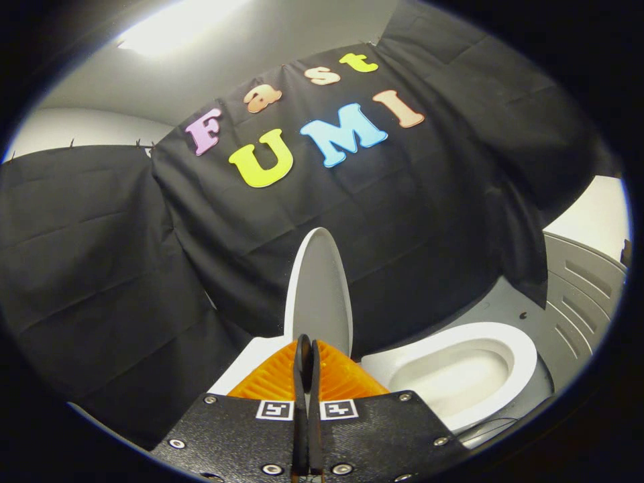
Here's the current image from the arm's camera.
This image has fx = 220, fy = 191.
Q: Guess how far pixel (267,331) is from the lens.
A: 105.4 centimeters
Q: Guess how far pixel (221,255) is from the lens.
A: 102.2 centimeters
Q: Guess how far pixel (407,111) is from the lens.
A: 90.3 centimeters
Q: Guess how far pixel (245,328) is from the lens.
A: 105.6 centimeters
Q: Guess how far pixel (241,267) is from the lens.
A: 102.8 centimeters
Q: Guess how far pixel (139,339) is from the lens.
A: 58.3 centimeters
